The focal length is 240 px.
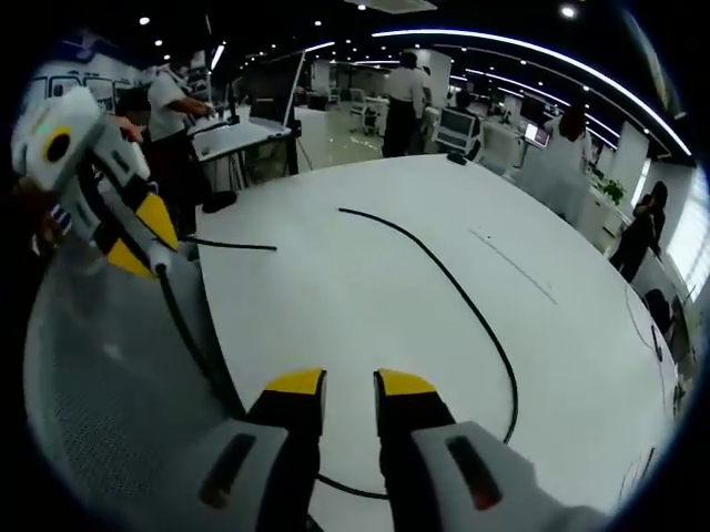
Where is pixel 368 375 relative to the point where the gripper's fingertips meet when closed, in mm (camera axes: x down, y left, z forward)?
(70, -13, 146)

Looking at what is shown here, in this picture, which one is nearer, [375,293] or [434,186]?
[375,293]

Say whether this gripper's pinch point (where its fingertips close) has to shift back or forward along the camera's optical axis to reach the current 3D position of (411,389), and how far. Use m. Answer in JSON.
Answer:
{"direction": "back", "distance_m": 0.042}

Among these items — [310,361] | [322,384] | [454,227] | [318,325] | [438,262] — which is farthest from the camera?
[454,227]

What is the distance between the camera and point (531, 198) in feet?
2.534

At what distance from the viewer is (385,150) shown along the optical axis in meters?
2.722

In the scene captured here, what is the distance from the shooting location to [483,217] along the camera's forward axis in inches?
22.53

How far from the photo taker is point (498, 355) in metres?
0.290

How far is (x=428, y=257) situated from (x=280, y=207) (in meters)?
0.358

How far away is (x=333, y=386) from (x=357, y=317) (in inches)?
4.24

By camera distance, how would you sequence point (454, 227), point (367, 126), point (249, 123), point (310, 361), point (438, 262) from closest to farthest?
point (310, 361) < point (438, 262) < point (454, 227) < point (249, 123) < point (367, 126)

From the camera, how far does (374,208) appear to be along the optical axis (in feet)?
1.790

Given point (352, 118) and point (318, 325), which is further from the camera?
point (352, 118)

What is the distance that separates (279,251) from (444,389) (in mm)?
358

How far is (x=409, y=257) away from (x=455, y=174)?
1.899 ft

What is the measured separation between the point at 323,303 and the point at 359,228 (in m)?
0.201

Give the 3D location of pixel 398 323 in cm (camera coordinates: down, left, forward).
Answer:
(7.7, -6.3, 32.9)

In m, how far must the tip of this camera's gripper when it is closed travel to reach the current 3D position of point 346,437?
0.155

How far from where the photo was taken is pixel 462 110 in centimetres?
192.4

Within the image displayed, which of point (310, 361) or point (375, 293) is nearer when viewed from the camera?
point (310, 361)

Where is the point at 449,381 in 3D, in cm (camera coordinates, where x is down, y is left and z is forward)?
(14.7, -12.4, 26.5)

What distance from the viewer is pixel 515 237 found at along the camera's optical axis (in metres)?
0.520

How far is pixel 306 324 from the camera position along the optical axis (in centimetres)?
31.8

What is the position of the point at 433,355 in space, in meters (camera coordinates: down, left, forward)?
(0.117, -0.107, 0.293)

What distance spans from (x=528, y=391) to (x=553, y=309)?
0.694ft

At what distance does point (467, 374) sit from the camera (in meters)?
0.271

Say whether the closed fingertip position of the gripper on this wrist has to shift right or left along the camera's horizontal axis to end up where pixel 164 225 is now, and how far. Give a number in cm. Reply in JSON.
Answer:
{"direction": "left", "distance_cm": 14.2}
